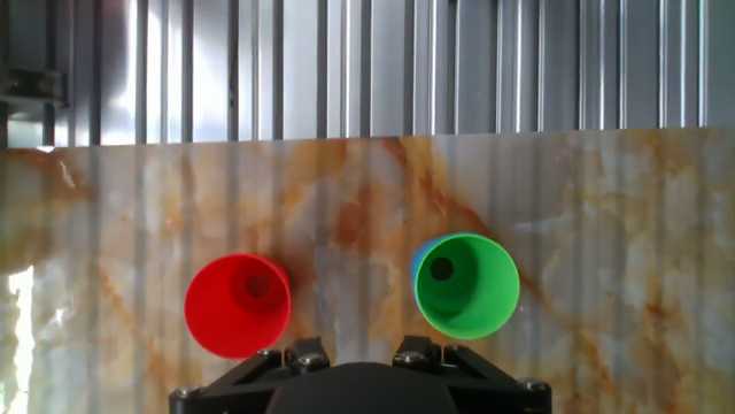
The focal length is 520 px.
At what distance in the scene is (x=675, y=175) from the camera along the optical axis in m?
0.490

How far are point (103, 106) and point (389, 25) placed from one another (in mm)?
265

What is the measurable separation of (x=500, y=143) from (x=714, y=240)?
225 mm

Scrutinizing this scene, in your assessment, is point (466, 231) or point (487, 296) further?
point (466, 231)

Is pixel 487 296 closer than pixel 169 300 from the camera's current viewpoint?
Yes

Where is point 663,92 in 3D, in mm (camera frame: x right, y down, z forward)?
(275, -103, 490)

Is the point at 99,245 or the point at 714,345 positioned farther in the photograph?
the point at 714,345

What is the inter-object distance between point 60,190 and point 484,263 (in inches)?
14.71

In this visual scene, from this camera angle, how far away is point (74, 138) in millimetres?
458

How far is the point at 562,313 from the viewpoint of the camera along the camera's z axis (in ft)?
1.584

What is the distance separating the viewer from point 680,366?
48.9 centimetres

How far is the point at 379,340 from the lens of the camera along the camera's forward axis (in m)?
0.472

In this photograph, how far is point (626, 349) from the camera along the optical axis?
0.486 metres

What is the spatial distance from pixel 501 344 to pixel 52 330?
1.312 ft

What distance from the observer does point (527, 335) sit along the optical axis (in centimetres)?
48.1

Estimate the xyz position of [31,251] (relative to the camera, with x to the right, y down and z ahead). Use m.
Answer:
(-0.296, 0.043, 0.455)

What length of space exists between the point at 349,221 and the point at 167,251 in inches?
6.45

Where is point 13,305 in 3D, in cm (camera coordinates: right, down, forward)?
(-31.2, 9.0, 45.3)

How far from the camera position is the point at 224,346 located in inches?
15.32

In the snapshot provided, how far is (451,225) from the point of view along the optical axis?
477 millimetres

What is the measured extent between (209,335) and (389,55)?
28.5cm
